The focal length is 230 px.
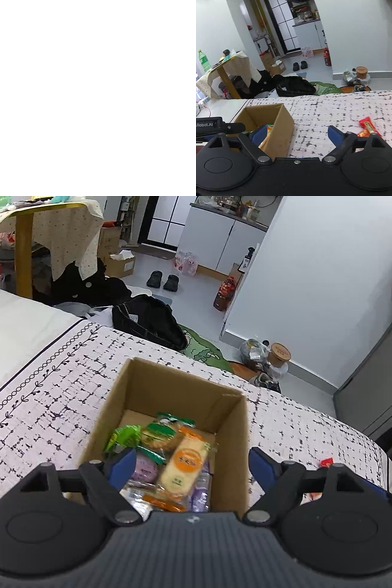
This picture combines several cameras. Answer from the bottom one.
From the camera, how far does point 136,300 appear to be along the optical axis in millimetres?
1007

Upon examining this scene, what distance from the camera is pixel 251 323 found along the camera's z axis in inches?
52.19

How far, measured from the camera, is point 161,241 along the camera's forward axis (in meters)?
2.540

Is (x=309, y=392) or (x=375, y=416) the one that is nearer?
(x=375, y=416)

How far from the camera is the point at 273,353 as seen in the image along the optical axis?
123.7 cm

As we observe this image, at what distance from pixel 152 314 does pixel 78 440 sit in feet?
2.867

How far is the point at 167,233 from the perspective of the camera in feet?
7.997

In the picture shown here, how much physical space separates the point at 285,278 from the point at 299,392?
71.2 centimetres

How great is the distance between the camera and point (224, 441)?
0.984 feet

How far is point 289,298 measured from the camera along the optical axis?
113.7 cm

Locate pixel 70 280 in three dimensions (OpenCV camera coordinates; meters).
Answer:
(-0.729, -0.654, 1.038)

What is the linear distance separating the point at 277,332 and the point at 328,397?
0.618 metres

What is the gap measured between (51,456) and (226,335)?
1.299 m

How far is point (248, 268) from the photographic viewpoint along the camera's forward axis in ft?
3.774

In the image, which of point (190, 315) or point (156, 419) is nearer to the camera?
point (156, 419)

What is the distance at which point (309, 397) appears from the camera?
1345mm

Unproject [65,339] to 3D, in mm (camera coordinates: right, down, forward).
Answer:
(-262, -108, 390)

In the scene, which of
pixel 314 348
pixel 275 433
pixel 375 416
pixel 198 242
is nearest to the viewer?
pixel 275 433

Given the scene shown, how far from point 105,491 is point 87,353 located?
37.3cm

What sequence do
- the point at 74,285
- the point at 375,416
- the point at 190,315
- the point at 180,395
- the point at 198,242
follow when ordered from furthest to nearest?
the point at 198,242 → the point at 190,315 → the point at 74,285 → the point at 375,416 → the point at 180,395

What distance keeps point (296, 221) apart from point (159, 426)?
1.217 meters

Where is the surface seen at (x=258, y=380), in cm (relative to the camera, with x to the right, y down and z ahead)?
(31.5, -5.9, 110.3)

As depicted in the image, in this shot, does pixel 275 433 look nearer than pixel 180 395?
No
